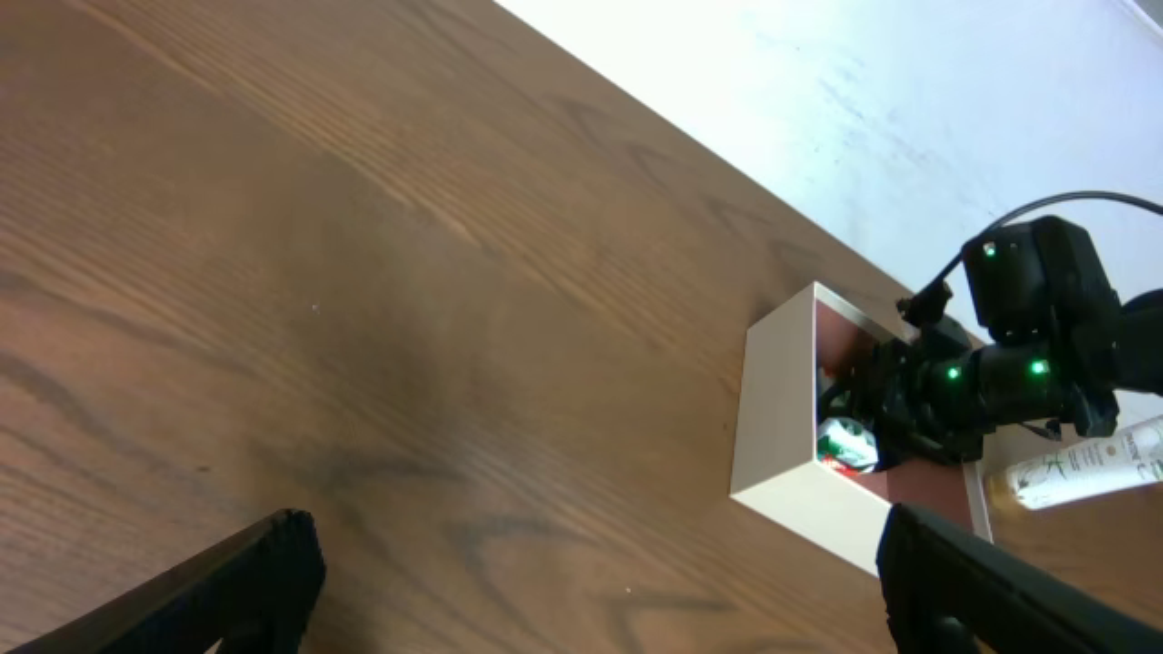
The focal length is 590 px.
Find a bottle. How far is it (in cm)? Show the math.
Position in the image: (1100, 465)
Edge pixels: (1072, 446), (1088, 496)
Size in the image = √((1088 − 1072)² + (496 − 446)²) = 52 px
True size ≈ 5.0 cm
Depth = focal length × true size ÷ size in the image = 590 × 5.0 ÷ 52 = 56.7 cm
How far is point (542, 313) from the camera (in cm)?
47.8
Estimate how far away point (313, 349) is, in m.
0.371
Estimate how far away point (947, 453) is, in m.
0.453
